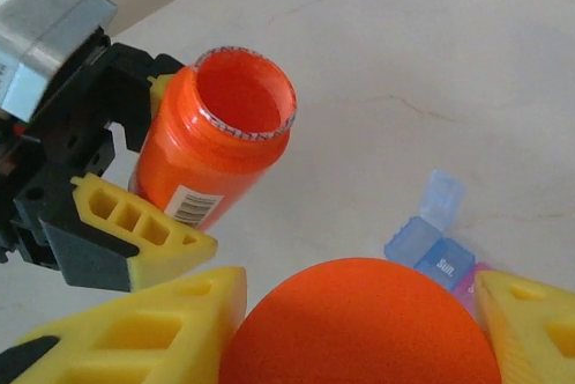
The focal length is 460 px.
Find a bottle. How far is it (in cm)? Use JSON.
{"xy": [221, 140], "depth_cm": 16.0}
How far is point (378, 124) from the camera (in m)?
0.433
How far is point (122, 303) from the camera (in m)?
0.074
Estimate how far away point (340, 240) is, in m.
0.361
